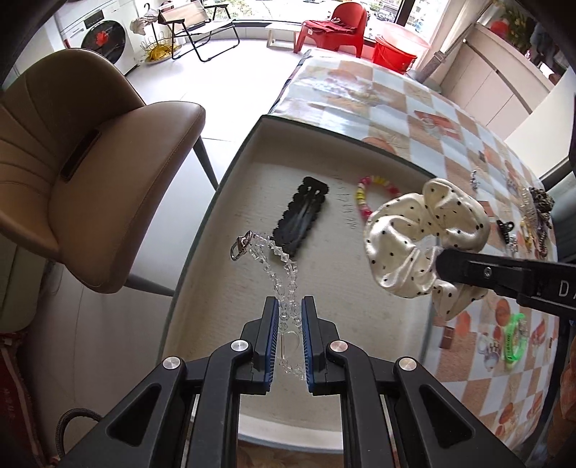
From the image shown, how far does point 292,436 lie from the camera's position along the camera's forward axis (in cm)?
13.9

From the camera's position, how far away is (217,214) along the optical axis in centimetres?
18.6

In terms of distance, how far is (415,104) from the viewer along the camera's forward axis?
11.67 inches

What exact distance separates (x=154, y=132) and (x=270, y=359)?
20.73 inches

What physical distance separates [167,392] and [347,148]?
24.7 centimetres

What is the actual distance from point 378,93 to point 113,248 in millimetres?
542

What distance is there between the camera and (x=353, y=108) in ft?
0.899

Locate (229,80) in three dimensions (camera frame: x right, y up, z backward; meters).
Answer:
(-0.389, 1.058, -1.087)

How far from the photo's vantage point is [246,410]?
155mm

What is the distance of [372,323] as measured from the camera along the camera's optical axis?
0.610 ft

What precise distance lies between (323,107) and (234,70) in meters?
1.388

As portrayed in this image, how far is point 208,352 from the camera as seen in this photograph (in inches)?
6.58

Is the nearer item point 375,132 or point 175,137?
point 375,132

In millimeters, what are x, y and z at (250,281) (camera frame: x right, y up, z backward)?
(-35, -30, -188)

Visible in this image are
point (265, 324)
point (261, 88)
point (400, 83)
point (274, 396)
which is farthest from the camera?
point (261, 88)

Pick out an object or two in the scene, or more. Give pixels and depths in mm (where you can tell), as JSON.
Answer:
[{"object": "cream polka-dot scrunchie", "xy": [414, 234], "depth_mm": 131}, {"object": "brown chair", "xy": [90, 180]}, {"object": "shallow grey-rimmed box", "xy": [252, 140], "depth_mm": 207}, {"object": "green bangle", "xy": [511, 338]}, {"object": "clear crystal bead chain", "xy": [277, 274]}, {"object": "pink-and-yellow bead bracelet", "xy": [361, 196]}]

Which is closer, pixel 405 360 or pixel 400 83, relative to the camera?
pixel 405 360

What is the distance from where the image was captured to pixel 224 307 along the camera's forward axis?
0.180 metres
